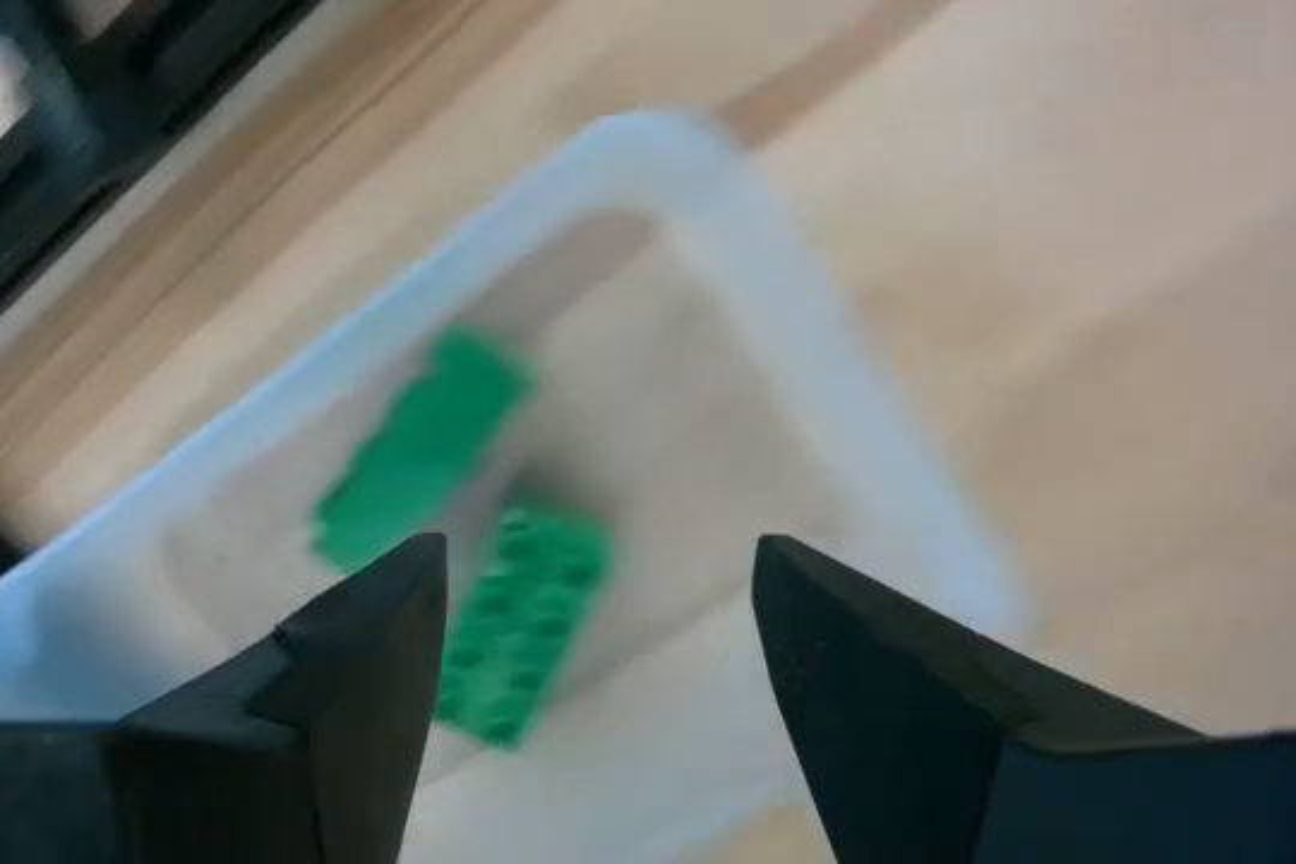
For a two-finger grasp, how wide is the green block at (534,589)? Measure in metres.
0.028 m
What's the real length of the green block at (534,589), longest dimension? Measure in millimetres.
64 mm
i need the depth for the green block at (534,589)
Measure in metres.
0.192 m
